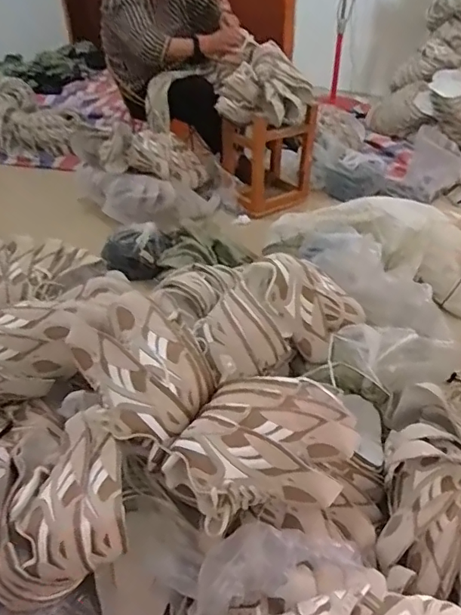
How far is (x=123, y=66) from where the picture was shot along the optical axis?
2552 mm

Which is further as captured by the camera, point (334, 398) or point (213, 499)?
point (334, 398)

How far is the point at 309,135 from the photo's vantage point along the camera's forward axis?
229.5 centimetres

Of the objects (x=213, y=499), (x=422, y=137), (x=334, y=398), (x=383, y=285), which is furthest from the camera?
(x=422, y=137)

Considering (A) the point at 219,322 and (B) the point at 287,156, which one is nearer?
(A) the point at 219,322

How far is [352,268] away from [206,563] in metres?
0.979

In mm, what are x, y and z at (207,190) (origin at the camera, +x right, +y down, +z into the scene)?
(-105, -540, 2468)

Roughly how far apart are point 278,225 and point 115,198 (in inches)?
25.25

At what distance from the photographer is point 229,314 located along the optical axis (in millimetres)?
969

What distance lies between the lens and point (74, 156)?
2.781m

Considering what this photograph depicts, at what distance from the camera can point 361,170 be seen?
8.047 ft

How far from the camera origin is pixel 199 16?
8.665 feet

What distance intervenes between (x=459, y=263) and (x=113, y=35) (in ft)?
6.273

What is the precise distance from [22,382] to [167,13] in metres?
2.127

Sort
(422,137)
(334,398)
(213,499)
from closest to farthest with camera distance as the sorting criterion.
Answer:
(213,499), (334,398), (422,137)

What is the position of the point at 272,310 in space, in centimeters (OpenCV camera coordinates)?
(9.2, 1.0, 107.4)

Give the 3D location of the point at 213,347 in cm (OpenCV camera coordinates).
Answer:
(-3.1, 7.9, 96.3)

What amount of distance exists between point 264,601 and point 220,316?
0.515 metres

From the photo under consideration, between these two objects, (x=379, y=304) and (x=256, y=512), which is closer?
(x=256, y=512)

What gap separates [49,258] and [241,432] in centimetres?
81.2

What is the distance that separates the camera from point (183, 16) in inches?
100.80

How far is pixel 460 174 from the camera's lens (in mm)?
2323

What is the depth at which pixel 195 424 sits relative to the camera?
0.779 meters
